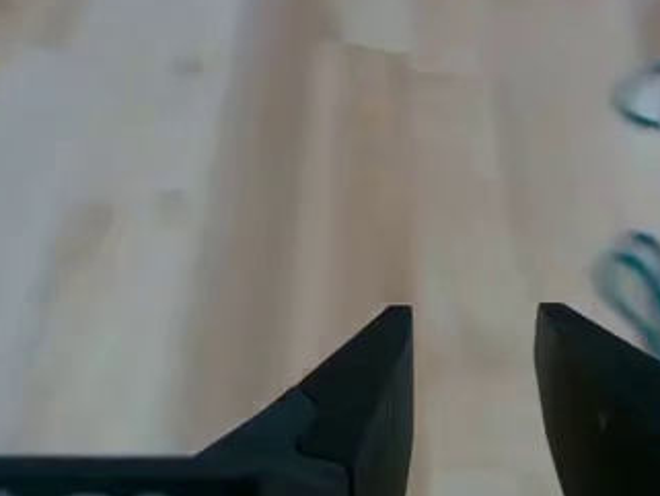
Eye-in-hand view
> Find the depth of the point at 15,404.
0.216 m
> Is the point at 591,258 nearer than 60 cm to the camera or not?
yes
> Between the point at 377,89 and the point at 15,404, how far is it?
0.193 m
